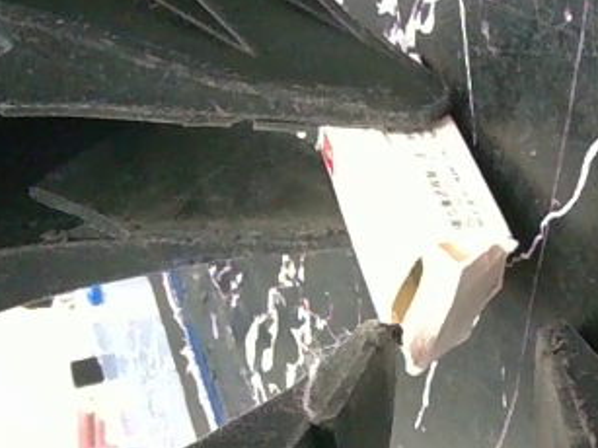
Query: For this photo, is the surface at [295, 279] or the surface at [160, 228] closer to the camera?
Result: the surface at [160, 228]
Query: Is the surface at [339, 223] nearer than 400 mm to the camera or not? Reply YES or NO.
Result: YES
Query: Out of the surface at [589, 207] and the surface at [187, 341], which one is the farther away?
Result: the surface at [187, 341]
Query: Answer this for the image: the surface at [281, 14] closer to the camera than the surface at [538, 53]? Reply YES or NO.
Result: NO
